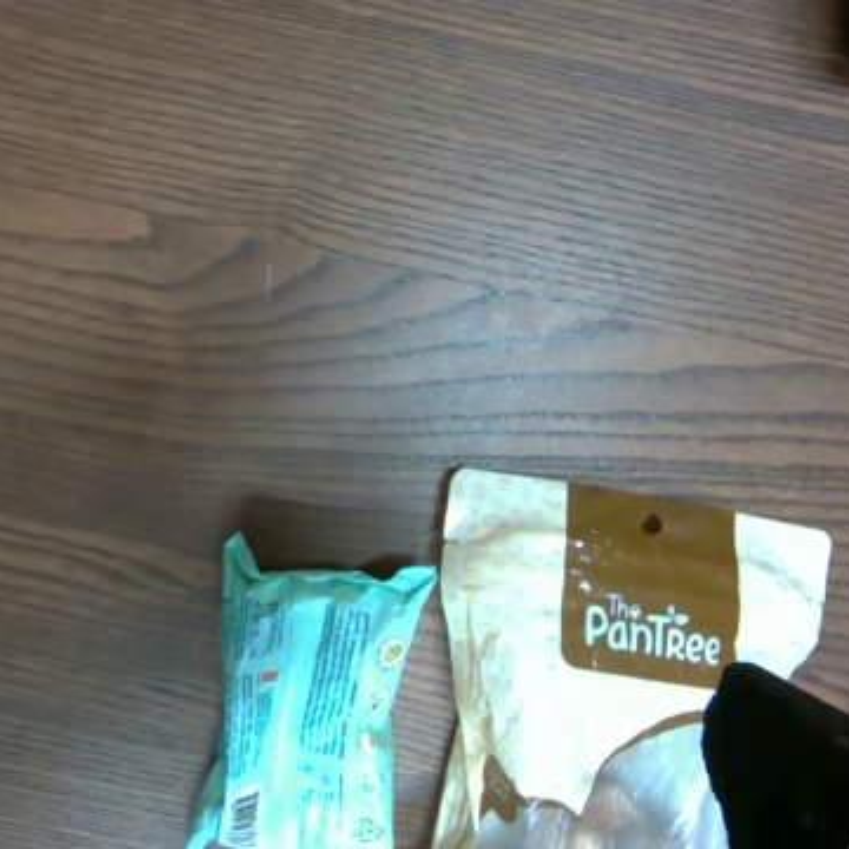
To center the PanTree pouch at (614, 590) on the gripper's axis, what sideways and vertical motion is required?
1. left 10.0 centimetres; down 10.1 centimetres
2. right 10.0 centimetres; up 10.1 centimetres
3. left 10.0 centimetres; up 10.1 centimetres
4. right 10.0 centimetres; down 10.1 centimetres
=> 4. right 10.0 centimetres; down 10.1 centimetres
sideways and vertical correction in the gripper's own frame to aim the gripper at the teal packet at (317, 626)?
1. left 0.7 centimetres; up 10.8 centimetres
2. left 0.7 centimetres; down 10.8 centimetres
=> 2. left 0.7 centimetres; down 10.8 centimetres
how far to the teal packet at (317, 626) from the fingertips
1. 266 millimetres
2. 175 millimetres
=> 2. 175 millimetres
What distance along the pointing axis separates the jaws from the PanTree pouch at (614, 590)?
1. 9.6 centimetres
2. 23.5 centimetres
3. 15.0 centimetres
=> 3. 15.0 centimetres
